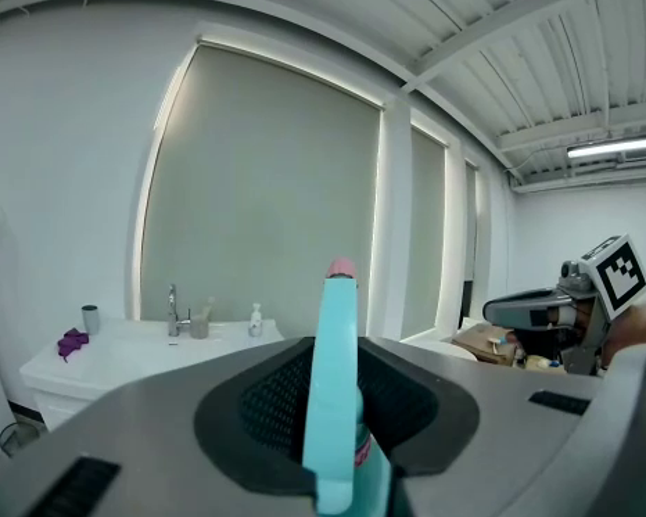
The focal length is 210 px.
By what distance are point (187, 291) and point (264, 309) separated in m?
0.443

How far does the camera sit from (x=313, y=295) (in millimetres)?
1387

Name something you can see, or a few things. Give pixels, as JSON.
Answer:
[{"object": "spray bottle", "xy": [336, 413]}]

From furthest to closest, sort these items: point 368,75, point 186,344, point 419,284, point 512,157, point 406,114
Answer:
point 512,157, point 419,284, point 406,114, point 368,75, point 186,344

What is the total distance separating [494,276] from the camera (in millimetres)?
2315

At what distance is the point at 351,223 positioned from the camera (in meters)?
1.477

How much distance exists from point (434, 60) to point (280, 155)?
145.5cm

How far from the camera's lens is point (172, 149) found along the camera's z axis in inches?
36.65

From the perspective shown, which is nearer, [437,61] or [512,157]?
[437,61]

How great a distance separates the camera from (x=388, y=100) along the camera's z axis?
143.1cm

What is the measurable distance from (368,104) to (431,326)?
87.69 inches

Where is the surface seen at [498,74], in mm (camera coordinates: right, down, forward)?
(1546, -1613, 1065)

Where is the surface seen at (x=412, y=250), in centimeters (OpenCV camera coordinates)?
(79.6, -6.5, 176.8)

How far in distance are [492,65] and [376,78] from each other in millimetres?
1074

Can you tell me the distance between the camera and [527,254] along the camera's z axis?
8.588 feet

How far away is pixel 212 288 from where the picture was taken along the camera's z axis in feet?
3.632

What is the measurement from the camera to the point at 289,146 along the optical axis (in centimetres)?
122.2

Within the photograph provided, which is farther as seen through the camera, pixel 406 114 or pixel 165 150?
pixel 406 114
